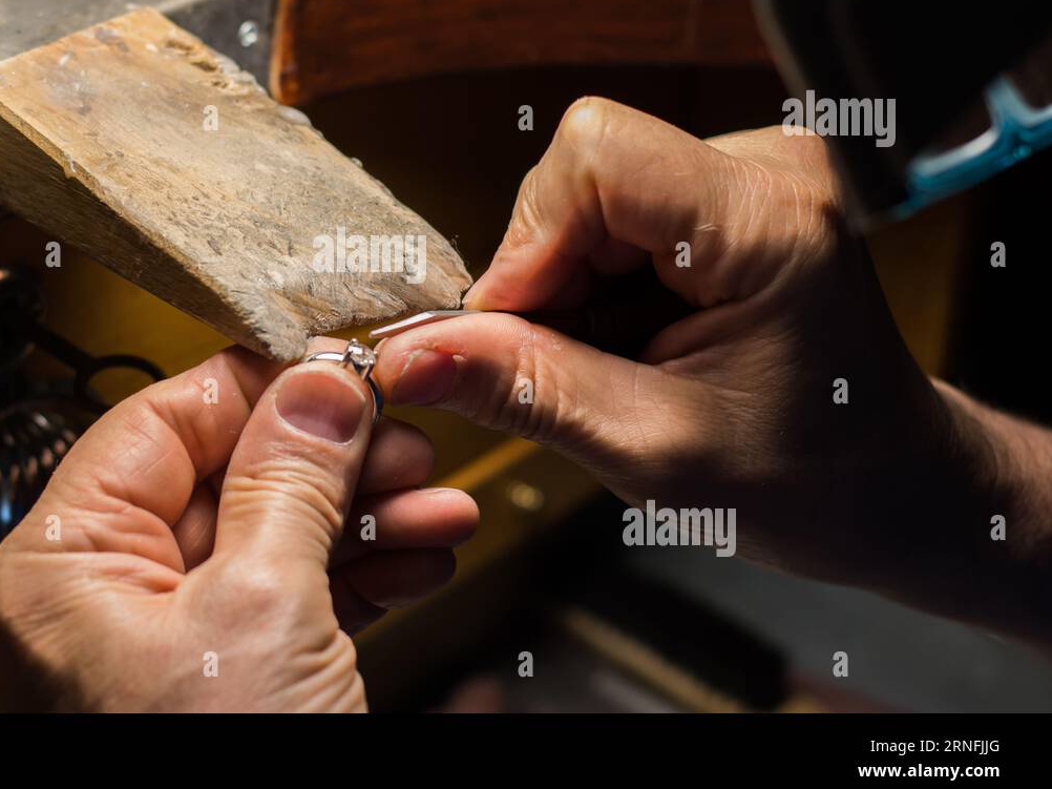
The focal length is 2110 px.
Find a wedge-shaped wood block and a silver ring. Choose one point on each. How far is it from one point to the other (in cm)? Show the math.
Wedge-shaped wood block: at (200, 185), depth ≈ 38.6 cm
Silver ring: at (357, 366), depth ≈ 38.3 cm
Gap across the image ≈ 4.4 cm
Depth gap = 38.6 - 38.3 = 0.3 cm
Straight-line distance = √(gap across the image² + depth gap²) = √(4.4² + 0.3²) = 4.4 cm
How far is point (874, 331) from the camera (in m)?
0.41
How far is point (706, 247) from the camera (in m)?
0.40
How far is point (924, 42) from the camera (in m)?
0.29
